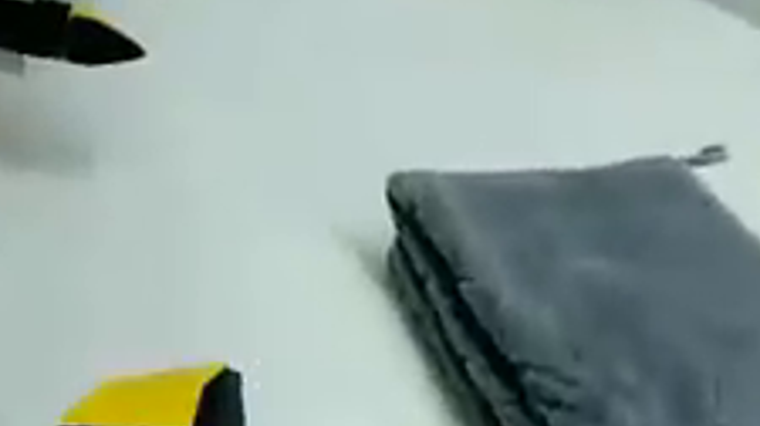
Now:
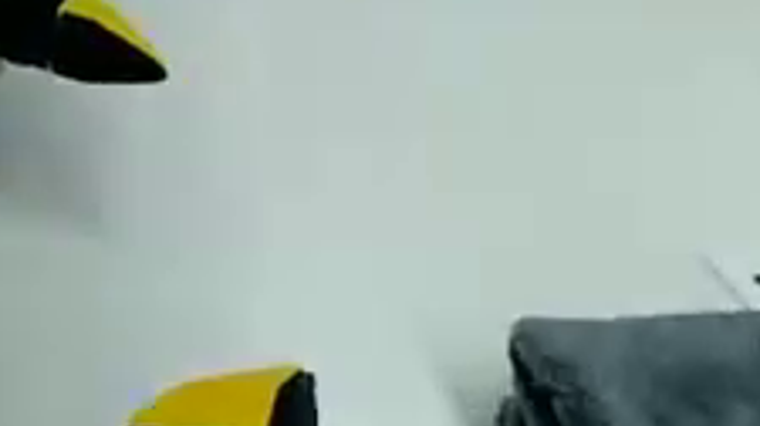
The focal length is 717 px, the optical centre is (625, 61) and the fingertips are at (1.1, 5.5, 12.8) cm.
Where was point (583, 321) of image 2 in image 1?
[439, 172]
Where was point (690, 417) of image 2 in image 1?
[514, 216]
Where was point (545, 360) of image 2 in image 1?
[409, 192]
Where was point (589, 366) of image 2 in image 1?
[439, 189]
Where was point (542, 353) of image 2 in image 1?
[407, 189]
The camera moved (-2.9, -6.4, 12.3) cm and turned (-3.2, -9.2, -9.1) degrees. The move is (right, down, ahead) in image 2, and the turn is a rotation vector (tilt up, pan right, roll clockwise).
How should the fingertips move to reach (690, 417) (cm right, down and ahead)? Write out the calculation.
In image 1: (514, 216)
Lens distortion: too large to triangulate
Depth by eye: about 20.4 cm
Right of the camera: about 2.0 cm
Down from the camera: about 11.2 cm
From the fingertips = (right, down, depth) - fingertips = (2.0, 11.2, 20.4) - (1.1, 5.5, 12.8) = (0.9, 5.7, 7.6) cm
Between the fingers? no
